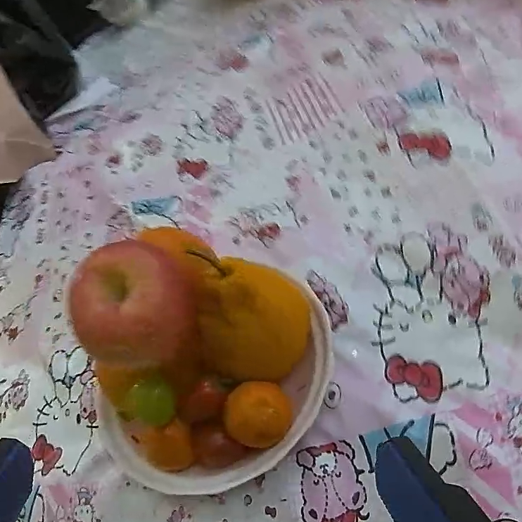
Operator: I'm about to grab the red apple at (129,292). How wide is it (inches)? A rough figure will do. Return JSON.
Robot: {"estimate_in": 3}
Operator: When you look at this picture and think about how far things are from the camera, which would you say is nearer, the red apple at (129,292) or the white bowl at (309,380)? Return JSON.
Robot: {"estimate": "red apple"}
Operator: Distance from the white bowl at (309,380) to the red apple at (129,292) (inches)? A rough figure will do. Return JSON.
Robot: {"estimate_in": 5}
